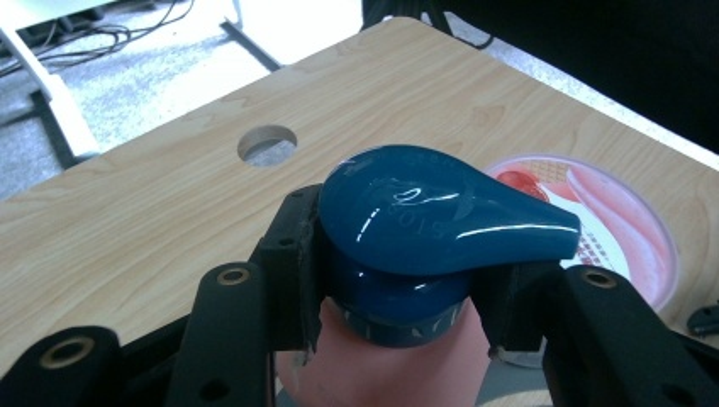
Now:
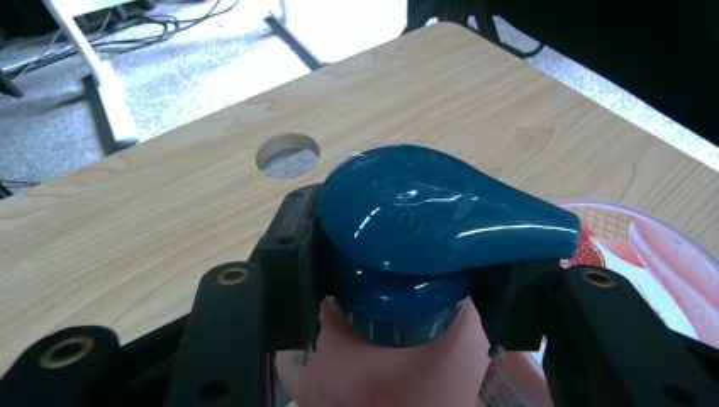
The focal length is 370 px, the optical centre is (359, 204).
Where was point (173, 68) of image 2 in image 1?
[129, 79]
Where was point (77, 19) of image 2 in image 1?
[19, 33]
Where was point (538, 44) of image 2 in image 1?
[489, 37]
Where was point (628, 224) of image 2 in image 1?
[566, 171]
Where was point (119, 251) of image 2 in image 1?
[115, 244]
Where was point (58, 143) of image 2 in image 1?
[10, 163]
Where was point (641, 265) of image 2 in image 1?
[577, 200]
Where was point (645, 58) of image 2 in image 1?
[584, 45]
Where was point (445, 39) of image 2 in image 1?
[402, 32]
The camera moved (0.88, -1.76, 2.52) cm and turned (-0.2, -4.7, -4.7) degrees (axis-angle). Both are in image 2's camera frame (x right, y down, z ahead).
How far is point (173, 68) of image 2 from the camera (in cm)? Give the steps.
Match in image 1: (129, 79)
Lens distortion: small
Corrected for the turn = (129, 79) rotated by (0.2, 4.7, 4.7) degrees = (179, 67)
Parallax in x = 179 - 173 = 6 px, too small to triangulate
Estimated depth ≈ 141.5 cm
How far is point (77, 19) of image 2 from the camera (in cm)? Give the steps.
Match in image 1: (19, 33)
Lens distortion: small
Corrected for the turn = (19, 33) rotated by (0.2, 4.7, 4.7) degrees = (84, 18)
Parallax in x = 84 - 77 = 7 px, too small to triangulate
Estimated depth ≈ 149.8 cm
